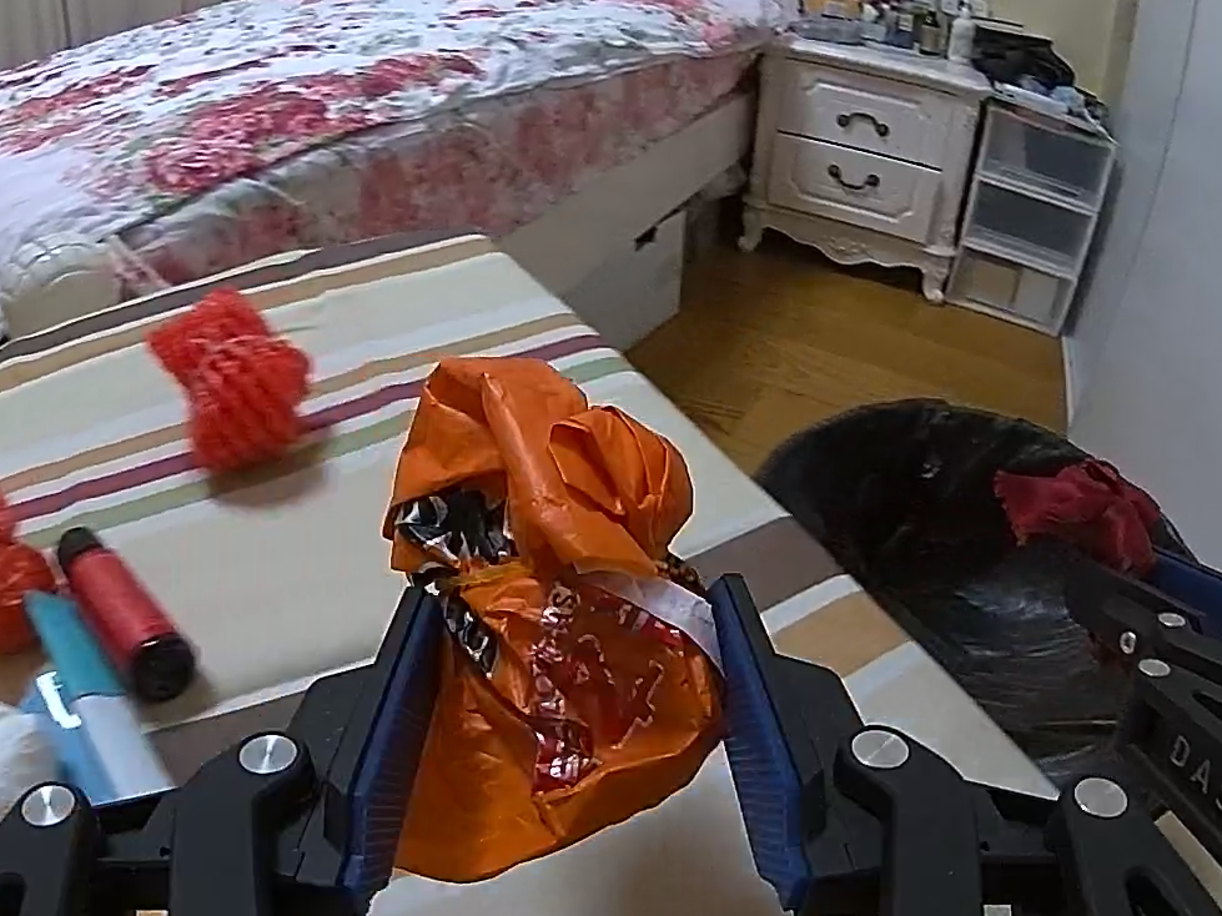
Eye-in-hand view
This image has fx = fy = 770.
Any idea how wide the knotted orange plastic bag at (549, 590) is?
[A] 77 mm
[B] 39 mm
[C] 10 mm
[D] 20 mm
B
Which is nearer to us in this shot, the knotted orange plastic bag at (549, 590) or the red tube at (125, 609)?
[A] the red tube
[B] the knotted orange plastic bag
B
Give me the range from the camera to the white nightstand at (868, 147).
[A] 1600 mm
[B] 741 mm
A
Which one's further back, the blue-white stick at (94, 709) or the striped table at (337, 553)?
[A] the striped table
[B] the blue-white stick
A
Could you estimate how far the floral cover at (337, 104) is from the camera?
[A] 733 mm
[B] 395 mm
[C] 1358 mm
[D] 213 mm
A
